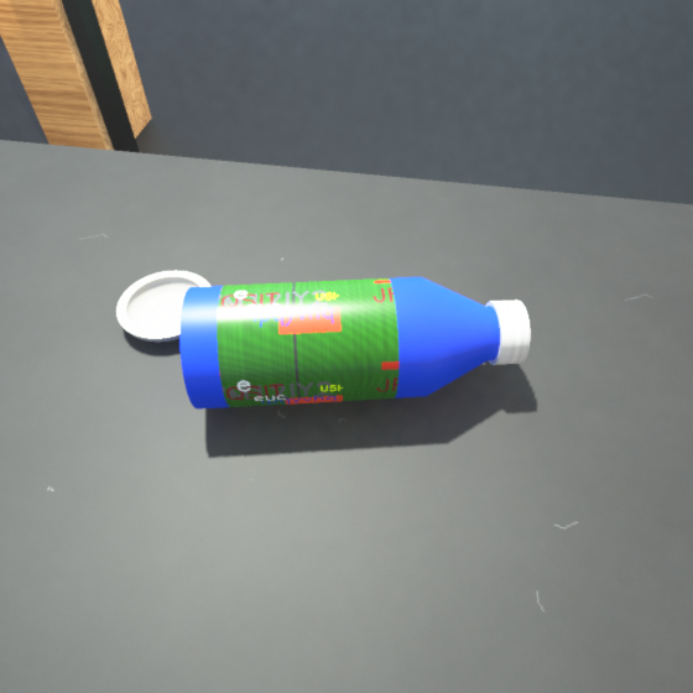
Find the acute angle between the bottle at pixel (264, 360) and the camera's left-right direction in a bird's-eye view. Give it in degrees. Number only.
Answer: 4
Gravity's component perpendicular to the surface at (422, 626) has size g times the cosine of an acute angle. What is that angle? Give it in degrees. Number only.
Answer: 0
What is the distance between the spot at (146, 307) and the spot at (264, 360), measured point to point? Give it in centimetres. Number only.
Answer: 11.3
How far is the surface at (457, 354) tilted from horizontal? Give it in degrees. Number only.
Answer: 67
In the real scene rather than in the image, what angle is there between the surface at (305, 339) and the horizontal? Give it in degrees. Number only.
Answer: 38
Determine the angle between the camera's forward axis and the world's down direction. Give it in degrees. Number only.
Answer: 40
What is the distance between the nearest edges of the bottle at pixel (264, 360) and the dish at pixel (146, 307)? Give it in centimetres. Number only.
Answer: 1.0
